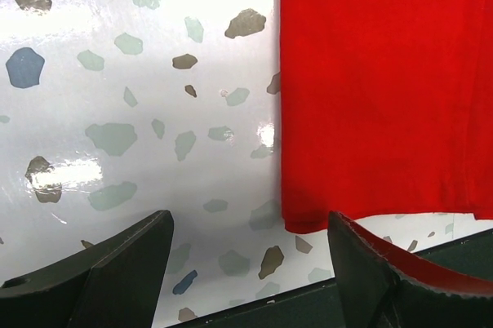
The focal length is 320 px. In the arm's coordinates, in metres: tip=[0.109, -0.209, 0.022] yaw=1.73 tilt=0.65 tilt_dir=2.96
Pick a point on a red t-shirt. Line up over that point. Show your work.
Red t-shirt: pixel (393, 90)
Going straight down, the gripper lands at: (243, 208)
Error right in the image ~ 0.078 m
Error up in the image ~ 0.058 m
Image right, in the arm's axes = (cos(yaw), sin(yaw)) = (cos(1.73), sin(1.73)) = (-0.159, 0.987)
Image up, in the arm's axes = (-sin(yaw), cos(yaw)) = (-0.987, -0.159)
Move = error right * image right + error up * image up = 0.078 * (-0.159, 0.987) + 0.058 * (-0.987, -0.159) = (-0.070, 0.068) m
Goal = tip + move = (0.109, -0.209) + (-0.070, 0.068) = (0.039, -0.141) m
Distance to move = sqrt((-0.070)**2 + 0.068**2) = 0.098 m
Lined up to begin with (within 0.02 m)? 0.098 >= 0.02, so no
